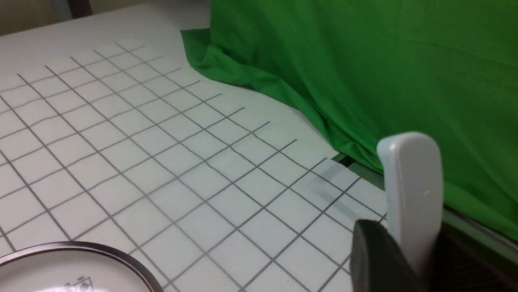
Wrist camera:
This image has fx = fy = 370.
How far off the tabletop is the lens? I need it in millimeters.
300 mm.

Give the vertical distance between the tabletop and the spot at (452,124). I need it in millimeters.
80 mm.

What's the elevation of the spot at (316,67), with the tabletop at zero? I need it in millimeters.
64 mm.

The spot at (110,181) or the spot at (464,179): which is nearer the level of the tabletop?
The spot at (110,181).

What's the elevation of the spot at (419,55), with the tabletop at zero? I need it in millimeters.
131 mm.

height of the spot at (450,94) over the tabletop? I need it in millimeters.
108 mm.

